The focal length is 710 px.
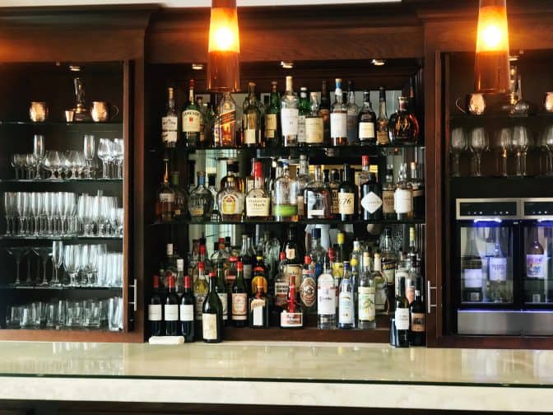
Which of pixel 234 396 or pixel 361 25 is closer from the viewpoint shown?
pixel 234 396

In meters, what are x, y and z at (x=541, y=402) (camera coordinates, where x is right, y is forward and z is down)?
(0.78, 2.10, 0.57)

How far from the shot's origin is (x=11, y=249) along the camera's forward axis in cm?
358

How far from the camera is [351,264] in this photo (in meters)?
3.45

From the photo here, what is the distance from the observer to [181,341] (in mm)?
3295

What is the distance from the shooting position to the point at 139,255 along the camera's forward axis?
11.0ft

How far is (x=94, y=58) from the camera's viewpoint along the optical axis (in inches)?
132

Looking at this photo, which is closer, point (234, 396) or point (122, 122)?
point (234, 396)

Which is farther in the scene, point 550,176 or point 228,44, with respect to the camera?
point 550,176

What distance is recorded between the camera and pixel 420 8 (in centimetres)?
316

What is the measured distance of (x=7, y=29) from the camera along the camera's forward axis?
337cm

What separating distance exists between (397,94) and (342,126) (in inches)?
16.2

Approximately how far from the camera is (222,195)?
353 cm

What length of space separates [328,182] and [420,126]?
1.71 ft

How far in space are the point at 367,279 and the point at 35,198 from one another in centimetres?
169

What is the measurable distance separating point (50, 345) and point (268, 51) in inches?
63.5

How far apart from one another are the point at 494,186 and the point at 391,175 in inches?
20.9

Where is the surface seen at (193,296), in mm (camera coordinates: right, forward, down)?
(-400, 3445, 432)

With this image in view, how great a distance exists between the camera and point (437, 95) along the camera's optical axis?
3.23 meters

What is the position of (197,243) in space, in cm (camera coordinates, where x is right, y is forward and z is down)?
(-41, 365, 18)

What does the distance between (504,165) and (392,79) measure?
70 centimetres
